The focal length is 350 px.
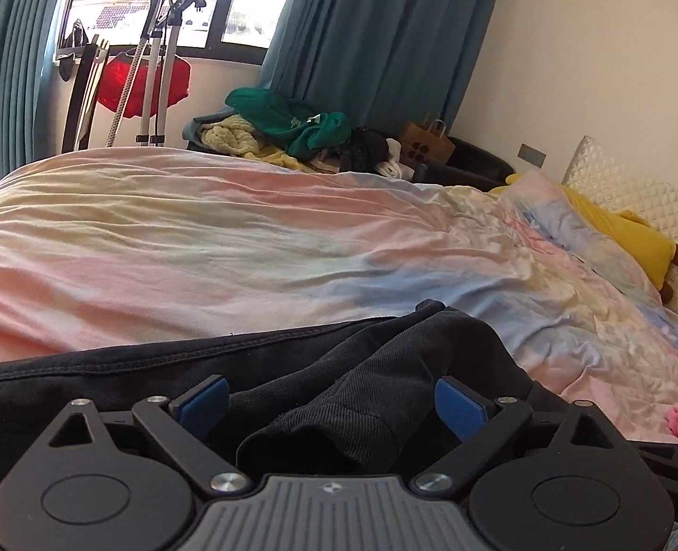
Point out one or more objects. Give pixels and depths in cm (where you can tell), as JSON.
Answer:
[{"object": "bed", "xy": [187, 251], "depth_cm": 38.7}, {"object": "dark garment", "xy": [375, 355]}]

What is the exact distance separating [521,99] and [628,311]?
159.1 cm

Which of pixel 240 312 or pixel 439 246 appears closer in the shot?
pixel 240 312

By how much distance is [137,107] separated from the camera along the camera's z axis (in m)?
1.087

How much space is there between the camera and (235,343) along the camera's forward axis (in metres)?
0.239

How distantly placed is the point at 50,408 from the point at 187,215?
0.347 m

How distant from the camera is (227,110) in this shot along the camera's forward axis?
61.10 inches

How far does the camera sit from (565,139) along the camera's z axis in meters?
1.526

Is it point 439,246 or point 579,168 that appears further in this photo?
point 579,168

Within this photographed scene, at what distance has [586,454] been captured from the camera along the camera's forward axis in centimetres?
5.7

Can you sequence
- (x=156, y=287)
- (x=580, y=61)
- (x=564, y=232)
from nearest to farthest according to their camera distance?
1. (x=156, y=287)
2. (x=564, y=232)
3. (x=580, y=61)

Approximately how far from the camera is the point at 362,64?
174.9 cm

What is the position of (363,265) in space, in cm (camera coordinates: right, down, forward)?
(3.5, -1.4, 48.9)

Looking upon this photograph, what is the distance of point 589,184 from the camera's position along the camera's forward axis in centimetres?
137.7

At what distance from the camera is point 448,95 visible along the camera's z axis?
211.8 cm

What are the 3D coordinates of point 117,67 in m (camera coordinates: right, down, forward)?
(-0.820, -0.797, 0.950)

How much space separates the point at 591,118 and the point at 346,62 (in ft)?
4.490

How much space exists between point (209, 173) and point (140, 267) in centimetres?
29.5
